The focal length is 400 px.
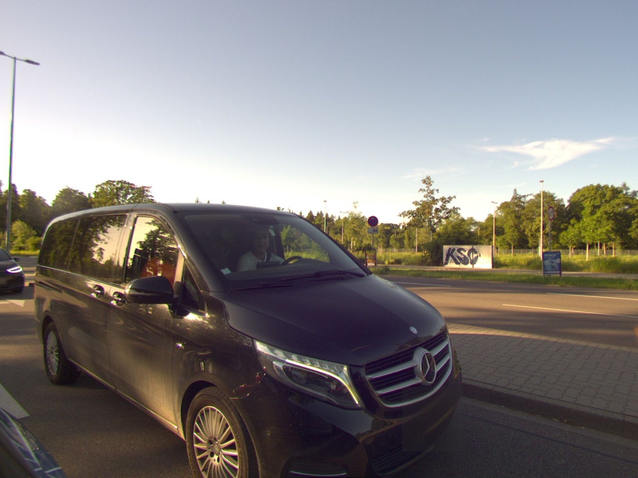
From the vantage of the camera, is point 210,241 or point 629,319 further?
point 629,319

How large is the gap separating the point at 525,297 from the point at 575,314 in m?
2.96

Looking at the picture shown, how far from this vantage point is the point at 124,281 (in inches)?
137

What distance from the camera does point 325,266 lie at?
3519 millimetres

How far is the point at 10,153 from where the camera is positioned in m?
23.7

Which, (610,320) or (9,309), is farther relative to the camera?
(9,309)

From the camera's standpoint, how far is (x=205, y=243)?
4924 mm

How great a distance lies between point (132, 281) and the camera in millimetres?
3520

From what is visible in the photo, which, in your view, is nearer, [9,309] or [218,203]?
[218,203]

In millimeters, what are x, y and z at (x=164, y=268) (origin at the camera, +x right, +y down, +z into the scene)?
(-1150, 215, 3007)

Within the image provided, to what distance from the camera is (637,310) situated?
27.5 feet

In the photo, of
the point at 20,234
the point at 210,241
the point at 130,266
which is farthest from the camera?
the point at 20,234

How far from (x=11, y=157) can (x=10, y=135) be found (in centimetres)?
128

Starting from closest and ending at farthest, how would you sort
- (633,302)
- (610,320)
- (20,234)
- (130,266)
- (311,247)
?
(130,266), (311,247), (610,320), (633,302), (20,234)

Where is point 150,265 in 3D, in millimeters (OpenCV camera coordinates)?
(-1479, 231, 3571)

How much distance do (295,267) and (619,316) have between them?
7.45 metres

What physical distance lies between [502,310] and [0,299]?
13.6 m

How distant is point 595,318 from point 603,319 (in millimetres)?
119

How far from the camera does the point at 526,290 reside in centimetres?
1246

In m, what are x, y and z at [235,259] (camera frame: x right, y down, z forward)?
(-0.86, 0.21, 4.11)

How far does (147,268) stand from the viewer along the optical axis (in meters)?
3.55

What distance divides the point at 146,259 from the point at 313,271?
155cm

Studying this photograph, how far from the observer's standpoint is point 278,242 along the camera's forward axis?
3.38 metres
